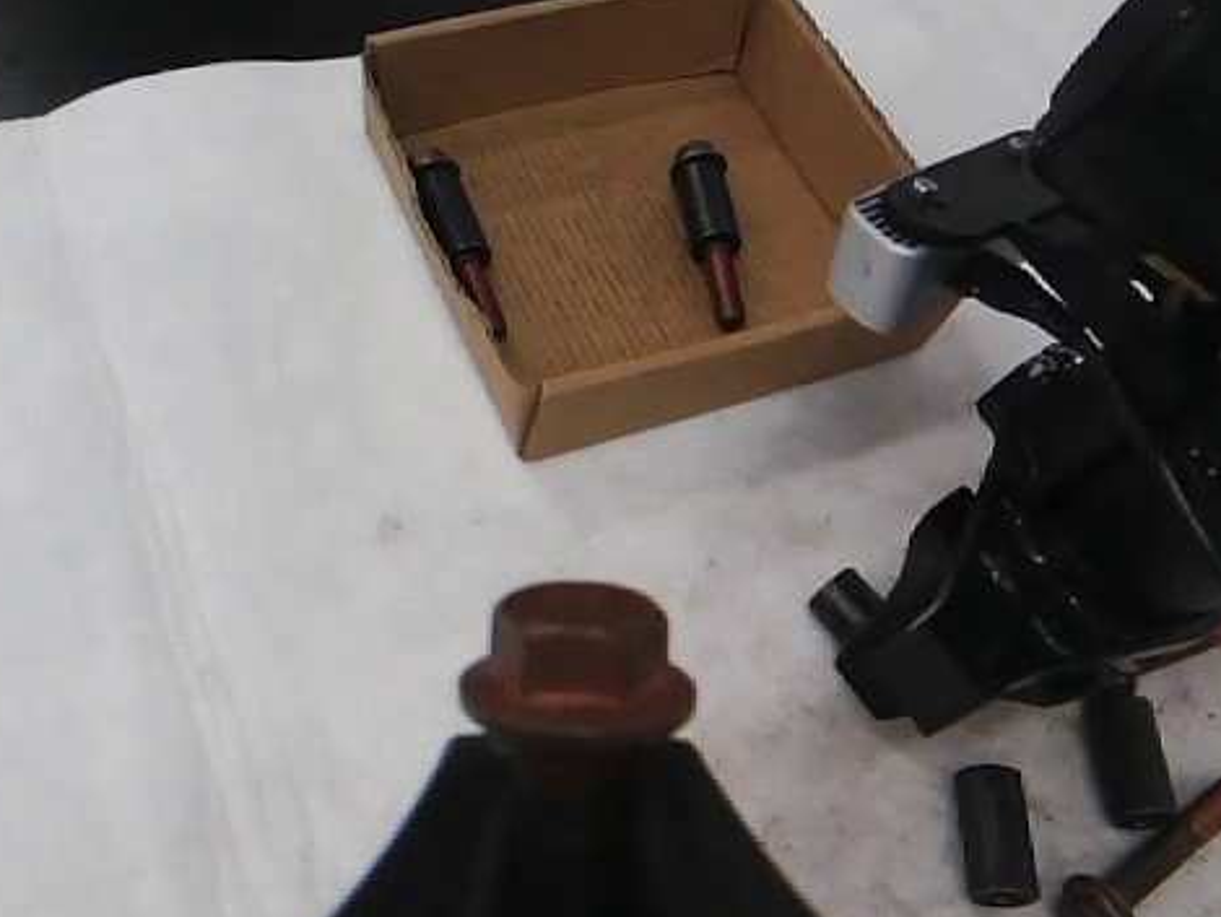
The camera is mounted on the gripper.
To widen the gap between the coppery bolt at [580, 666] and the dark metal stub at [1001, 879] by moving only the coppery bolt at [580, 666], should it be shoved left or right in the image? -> left
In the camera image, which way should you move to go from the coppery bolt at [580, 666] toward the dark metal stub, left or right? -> right
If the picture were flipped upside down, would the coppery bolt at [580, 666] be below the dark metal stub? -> yes
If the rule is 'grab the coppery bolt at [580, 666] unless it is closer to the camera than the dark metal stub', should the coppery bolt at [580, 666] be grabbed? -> no
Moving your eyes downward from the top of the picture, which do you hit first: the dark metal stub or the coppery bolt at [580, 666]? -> the coppery bolt
